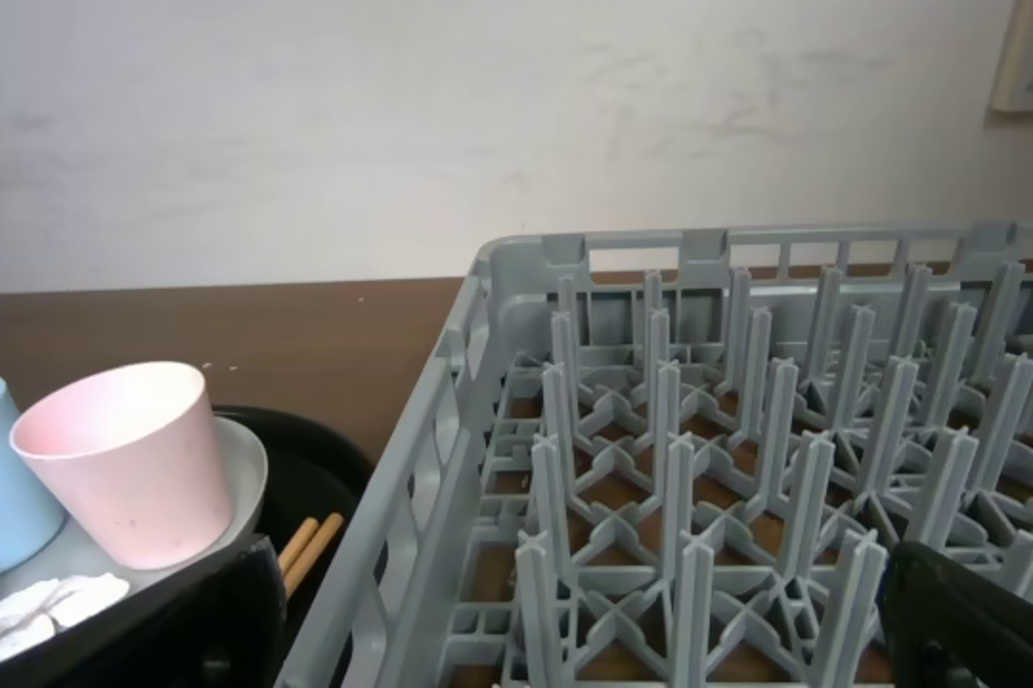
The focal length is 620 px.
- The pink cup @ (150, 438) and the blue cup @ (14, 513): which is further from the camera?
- the blue cup
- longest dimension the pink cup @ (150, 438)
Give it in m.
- 0.10 m
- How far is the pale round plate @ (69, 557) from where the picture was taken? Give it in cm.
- 33 cm
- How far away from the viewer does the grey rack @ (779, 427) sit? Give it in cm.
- 31 cm
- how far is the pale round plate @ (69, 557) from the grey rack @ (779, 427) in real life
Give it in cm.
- 38 cm
